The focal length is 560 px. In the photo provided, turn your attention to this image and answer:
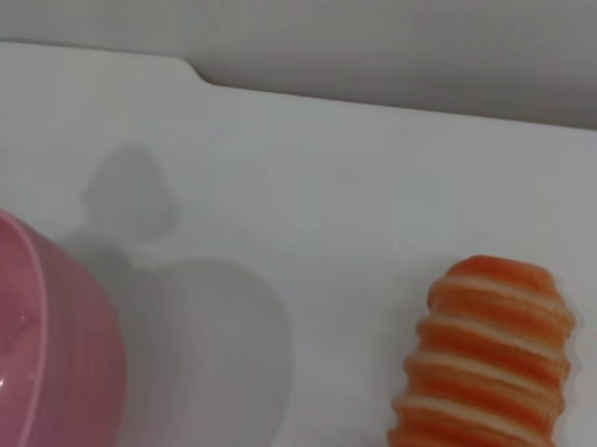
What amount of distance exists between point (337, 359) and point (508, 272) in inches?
3.59

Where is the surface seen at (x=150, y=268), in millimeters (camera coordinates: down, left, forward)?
(27, 94, 345)

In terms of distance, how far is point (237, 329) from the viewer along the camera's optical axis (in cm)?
30.1

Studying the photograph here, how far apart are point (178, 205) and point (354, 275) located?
13.5 centimetres

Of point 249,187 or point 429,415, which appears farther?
point 249,187

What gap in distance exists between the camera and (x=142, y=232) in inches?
14.35

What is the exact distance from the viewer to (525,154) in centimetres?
30.6

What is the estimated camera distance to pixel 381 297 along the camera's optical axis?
0.286 meters

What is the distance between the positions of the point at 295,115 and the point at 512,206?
0.156 meters

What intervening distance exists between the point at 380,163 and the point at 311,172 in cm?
4.3

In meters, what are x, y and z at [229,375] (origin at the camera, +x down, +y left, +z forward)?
(0.077, 0.039, 0.288)

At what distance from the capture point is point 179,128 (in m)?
0.412

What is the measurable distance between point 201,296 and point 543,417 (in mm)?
186

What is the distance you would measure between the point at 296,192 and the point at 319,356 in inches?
4.19

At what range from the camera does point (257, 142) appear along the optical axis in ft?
1.233

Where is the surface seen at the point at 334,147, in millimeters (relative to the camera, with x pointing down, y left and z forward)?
(-48, -18, 352)

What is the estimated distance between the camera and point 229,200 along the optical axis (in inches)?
13.96

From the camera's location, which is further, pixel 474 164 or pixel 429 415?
pixel 474 164

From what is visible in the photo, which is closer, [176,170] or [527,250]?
[527,250]

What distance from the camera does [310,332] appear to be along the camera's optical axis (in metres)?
0.287

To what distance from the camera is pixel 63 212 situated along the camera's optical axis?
0.402 metres
